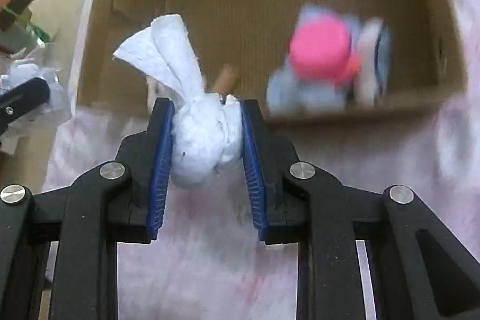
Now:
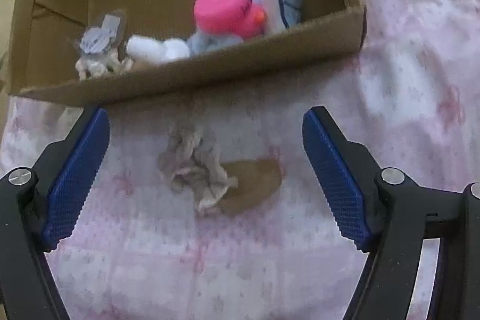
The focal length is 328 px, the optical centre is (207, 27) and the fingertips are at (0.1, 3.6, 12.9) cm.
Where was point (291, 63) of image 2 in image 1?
[377, 117]
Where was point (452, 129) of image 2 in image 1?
out of view
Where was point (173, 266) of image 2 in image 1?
[226, 293]
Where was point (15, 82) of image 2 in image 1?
[86, 92]
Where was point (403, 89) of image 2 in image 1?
[475, 156]
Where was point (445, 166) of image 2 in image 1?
out of view
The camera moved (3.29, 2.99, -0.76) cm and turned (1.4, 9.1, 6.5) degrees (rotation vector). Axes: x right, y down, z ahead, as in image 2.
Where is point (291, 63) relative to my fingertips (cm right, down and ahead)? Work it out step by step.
Match in image 1: (377, 117)
Lens distortion: too large to triangulate
Depth by eye ≈ 22.0 cm
Right of the camera ≈ 5.8 cm
Down from the camera ≈ 2.5 cm
From the fingertips = (right, down, depth) - fingertips = (5.8, 2.5, 22.0) - (0.1, 3.6, 12.9) = (5.7, -1.1, 9.1) cm
If I closed now, would that point be between the fingertips? no
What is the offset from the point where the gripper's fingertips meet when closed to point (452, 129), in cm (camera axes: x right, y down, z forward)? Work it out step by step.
Match in image 1: out of view, so can't triangulate
Depth by eye ≈ 15.1 cm
Right of the camera ≈ 14.8 cm
Down from the camera ≈ 6.2 cm
From the fingertips = (right, down, depth) - fingertips = (14.8, 6.2, 15.1) - (0.1, 3.6, 12.9) = (14.7, 2.6, 2.2) cm
If I closed now, would that point be between the fingertips? no
